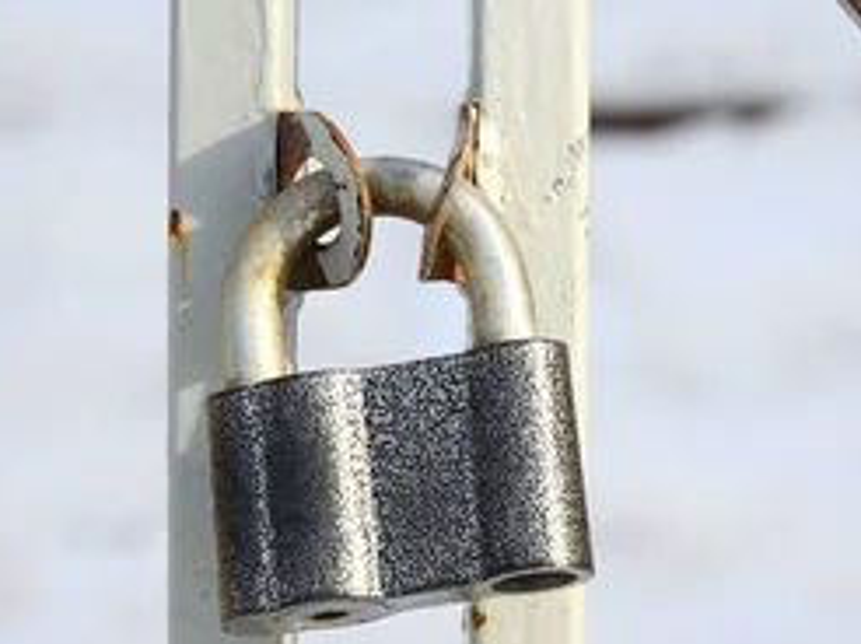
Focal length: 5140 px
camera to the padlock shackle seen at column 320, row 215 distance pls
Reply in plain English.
The padlock shackle seen at column 320, row 215 has a depth from the camera of 45.4 in.
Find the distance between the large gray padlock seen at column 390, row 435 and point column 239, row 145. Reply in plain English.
The large gray padlock seen at column 390, row 435 and point column 239, row 145 sit about 4.0 in from each other.
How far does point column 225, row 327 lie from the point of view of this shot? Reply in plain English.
The camera is separated from point column 225, row 327 by 45.2 in.
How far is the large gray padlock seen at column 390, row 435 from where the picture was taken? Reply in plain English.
The large gray padlock seen at column 390, row 435 appears at a camera distance of 43.9 in.
